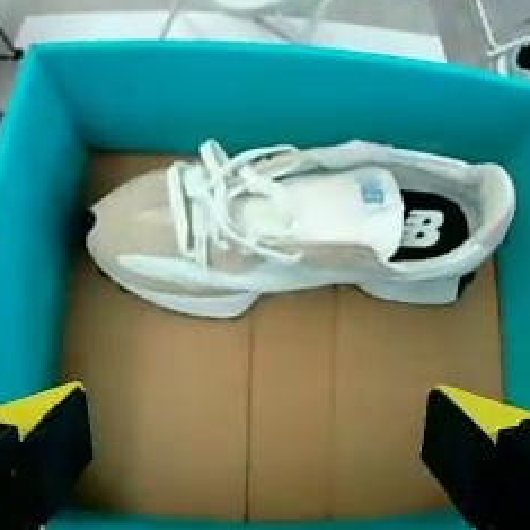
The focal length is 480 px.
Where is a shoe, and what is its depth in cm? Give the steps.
Location: (219, 231)
Opposite edges: (300, 288), (302, 149)
Span in the image = √((302 − 300)² + (288 − 149)²) = 139 px
Real span ≈ 8.7 cm
Depth = focal length × real span ÷ span in the image = 480 × 8.7 ÷ 139 = 30.0 cm
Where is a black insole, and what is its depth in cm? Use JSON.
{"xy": [436, 224], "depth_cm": 33.3}
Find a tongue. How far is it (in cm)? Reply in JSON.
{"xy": [355, 206], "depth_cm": 28.3}
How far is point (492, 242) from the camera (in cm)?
27.4
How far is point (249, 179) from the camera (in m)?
0.29
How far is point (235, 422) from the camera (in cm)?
32.0
